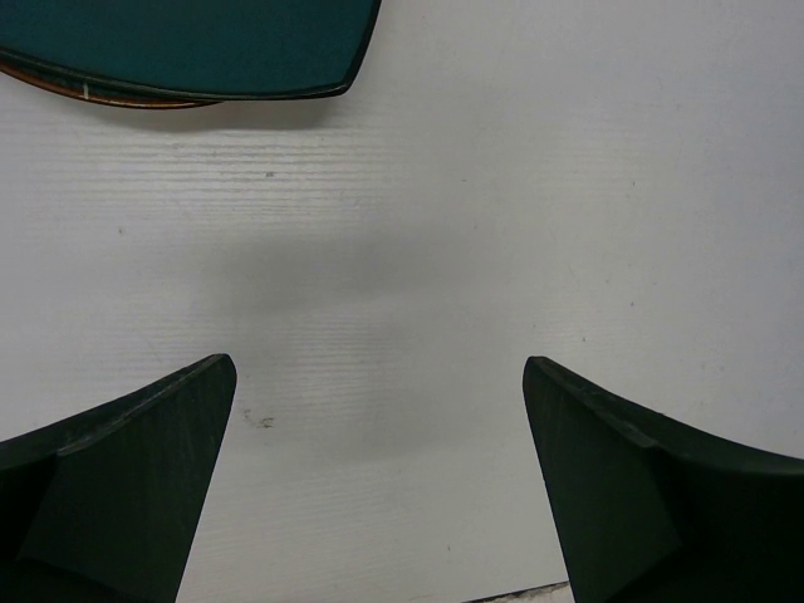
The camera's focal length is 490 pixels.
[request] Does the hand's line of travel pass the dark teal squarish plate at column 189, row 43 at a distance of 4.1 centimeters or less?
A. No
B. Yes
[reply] A
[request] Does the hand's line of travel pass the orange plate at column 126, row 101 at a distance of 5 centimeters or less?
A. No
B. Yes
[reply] A
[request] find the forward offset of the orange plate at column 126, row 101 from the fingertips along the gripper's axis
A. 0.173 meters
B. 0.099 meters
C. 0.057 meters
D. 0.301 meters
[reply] B
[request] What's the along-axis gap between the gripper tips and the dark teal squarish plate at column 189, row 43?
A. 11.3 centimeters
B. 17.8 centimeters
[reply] A
